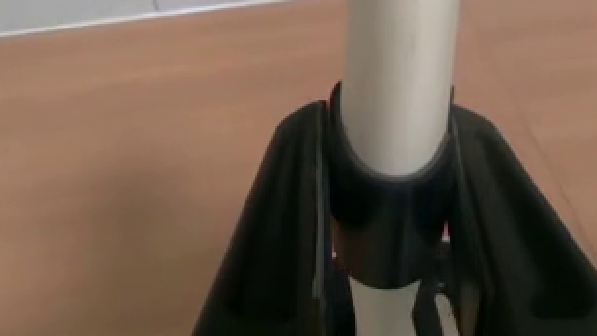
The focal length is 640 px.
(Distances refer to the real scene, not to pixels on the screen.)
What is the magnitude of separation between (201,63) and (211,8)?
90mm

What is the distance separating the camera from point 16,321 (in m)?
0.44

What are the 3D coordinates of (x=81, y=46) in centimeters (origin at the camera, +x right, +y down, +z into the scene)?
(-20.6, -11.7, 62.3)

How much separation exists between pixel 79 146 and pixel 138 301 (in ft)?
0.53

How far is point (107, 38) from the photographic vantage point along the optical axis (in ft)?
2.06

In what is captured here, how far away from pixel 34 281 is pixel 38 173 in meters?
0.10

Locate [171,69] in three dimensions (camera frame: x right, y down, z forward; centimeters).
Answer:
(-11.5, -9.0, 59.6)

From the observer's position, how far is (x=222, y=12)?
2.146 feet

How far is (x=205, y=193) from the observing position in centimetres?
50.1

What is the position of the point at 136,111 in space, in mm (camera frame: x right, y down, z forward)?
(-139, -49, 562)

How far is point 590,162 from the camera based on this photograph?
514 mm

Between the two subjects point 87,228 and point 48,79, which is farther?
point 48,79

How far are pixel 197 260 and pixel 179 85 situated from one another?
0.19m

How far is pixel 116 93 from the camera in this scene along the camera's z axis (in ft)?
1.90

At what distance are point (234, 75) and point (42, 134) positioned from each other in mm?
171

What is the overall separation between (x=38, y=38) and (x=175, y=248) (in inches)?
11.68

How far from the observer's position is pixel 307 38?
619mm

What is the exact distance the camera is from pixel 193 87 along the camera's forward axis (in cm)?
58.1

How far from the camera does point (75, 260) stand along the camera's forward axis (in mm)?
466
